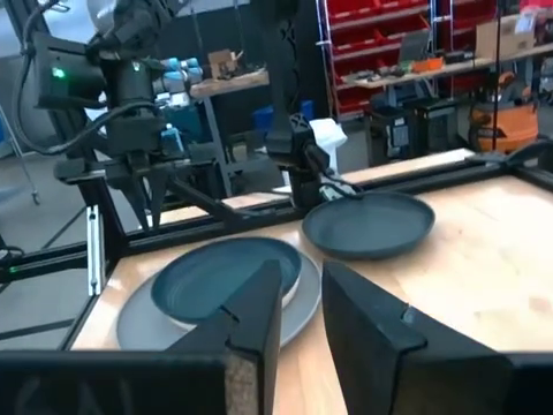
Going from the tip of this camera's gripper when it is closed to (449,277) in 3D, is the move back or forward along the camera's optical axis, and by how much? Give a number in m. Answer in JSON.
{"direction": "forward", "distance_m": 0.315}

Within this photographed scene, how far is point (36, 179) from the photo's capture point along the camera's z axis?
4.345 m

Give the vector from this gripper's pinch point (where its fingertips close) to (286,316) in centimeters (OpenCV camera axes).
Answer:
(0.4, 9.9, 29.4)

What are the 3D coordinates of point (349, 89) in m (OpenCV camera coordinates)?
(0.687, -1.115, 3.539)

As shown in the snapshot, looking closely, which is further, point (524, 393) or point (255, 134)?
point (255, 134)

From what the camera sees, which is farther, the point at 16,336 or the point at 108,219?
the point at 16,336

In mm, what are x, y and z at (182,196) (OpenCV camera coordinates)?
(-152, -18, 595)

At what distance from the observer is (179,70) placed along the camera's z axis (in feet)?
7.708

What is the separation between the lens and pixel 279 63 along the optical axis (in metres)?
0.566

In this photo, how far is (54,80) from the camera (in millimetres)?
365

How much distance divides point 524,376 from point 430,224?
50.0 centimetres

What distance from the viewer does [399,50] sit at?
138.44 inches

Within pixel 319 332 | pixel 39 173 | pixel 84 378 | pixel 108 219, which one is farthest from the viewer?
pixel 39 173

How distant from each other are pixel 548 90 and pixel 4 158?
596.8cm

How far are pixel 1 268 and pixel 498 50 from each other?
275.6cm

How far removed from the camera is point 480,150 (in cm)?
252.6

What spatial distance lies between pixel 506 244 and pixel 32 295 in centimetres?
257.7

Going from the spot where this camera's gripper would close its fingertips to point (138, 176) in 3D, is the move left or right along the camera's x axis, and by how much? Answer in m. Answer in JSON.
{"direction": "left", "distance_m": 0.163}

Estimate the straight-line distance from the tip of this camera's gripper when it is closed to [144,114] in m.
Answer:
0.358

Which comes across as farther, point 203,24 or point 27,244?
point 203,24

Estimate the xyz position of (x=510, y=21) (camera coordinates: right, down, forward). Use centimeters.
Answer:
(150.2, -119.4, 242.4)

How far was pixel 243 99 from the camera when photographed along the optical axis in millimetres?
2677

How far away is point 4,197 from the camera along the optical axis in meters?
3.731

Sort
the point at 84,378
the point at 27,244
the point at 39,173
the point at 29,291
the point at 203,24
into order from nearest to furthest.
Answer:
the point at 84,378 < the point at 29,291 < the point at 27,244 < the point at 203,24 < the point at 39,173

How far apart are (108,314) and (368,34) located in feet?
12.122

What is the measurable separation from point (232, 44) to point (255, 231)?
127.55 inches

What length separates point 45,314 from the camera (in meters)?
2.022
